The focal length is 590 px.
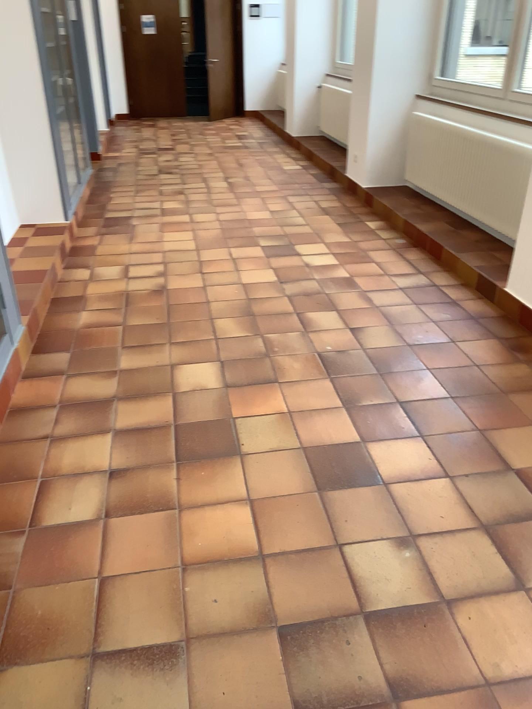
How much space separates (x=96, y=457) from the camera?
2297 mm

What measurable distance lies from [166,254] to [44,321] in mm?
1285

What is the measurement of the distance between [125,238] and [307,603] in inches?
144

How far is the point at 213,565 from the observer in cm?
182

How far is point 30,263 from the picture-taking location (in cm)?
386

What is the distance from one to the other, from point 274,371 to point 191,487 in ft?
2.91

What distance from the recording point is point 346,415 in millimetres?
2545

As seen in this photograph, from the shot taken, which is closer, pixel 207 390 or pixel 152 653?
pixel 152 653

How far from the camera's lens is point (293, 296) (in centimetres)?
369

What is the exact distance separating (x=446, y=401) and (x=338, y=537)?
0.99 m

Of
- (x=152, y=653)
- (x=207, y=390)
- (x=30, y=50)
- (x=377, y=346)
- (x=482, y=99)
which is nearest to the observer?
(x=152, y=653)

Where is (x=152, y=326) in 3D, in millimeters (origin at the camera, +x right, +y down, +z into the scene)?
(-636, -113, 3322)

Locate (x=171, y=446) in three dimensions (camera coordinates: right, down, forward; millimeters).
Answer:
(-375, 399, 2363)

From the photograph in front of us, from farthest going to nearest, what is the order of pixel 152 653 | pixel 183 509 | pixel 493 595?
pixel 183 509, pixel 493 595, pixel 152 653

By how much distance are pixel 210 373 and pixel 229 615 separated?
1356 millimetres

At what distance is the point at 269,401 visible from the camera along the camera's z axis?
2.64 meters

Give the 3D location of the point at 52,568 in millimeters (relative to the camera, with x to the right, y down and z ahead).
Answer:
(-651, 678, 1802)

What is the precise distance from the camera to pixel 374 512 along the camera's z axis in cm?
202

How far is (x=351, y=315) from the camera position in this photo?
3.44m

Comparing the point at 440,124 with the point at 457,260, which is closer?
the point at 457,260

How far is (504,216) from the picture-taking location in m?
4.09

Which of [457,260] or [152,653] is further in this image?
[457,260]

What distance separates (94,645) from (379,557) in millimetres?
875
